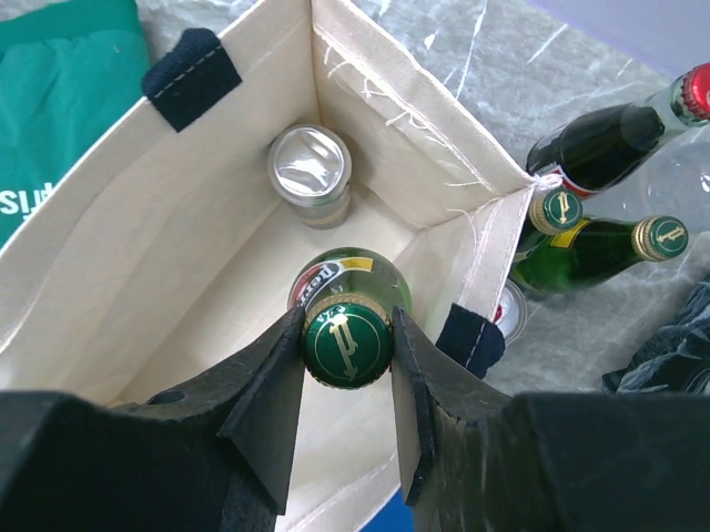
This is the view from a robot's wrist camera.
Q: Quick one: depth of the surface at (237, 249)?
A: Around 41.8 cm.
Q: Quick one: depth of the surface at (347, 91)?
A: Around 24.6 cm.
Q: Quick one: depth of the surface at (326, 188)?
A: Around 28.6 cm.
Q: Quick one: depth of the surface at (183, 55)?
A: Around 17.2 cm.
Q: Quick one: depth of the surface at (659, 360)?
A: Around 35.8 cm.
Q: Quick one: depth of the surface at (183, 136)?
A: Around 20.9 cm.
